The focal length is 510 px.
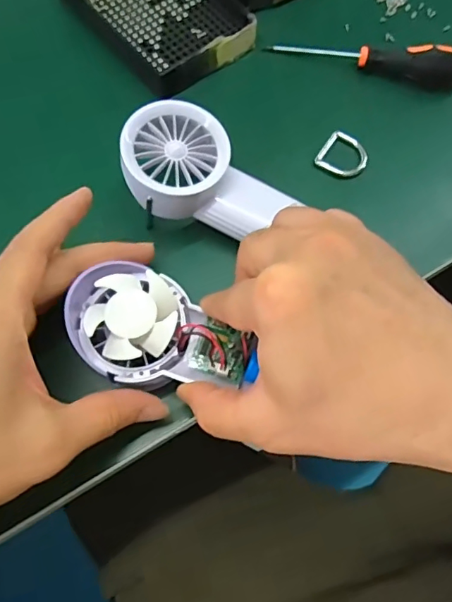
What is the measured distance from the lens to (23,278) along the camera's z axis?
229 millimetres

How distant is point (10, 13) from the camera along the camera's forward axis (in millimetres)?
435

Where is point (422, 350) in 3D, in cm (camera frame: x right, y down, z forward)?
(7.1, 1.8, 18.6)

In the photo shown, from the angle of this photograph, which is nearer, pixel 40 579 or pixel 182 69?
pixel 182 69

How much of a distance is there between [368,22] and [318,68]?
6.3cm

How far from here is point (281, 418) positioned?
0.204m

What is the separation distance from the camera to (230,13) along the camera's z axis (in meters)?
0.376

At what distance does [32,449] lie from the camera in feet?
0.718

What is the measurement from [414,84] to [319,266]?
261mm

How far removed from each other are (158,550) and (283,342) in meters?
0.279

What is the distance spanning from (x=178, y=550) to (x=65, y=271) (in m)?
0.251

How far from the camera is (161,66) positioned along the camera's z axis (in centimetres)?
35.8

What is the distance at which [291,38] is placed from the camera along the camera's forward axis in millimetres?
388

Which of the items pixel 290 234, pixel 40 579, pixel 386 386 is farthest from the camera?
pixel 40 579

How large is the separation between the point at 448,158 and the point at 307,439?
0.915 feet

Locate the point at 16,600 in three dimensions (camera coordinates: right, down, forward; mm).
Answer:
(-379, 543, 928)

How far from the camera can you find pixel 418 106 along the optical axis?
382 mm

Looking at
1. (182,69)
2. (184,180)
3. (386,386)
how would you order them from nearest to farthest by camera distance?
1. (386,386)
2. (184,180)
3. (182,69)

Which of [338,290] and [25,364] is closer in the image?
[338,290]

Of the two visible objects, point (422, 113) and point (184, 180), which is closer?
point (184, 180)

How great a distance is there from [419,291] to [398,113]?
0.235m

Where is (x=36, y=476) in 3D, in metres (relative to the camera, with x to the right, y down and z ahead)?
(-0.082, 0.076, 0.221)

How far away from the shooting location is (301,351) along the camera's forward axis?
0.188 m
